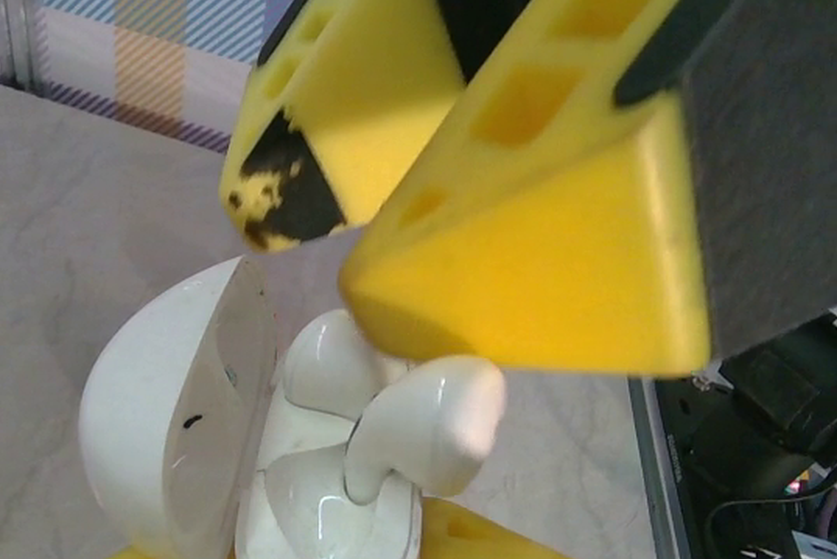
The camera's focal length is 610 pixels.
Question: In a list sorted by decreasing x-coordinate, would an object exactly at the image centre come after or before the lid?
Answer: before

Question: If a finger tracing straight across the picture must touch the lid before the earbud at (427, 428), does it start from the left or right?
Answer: left

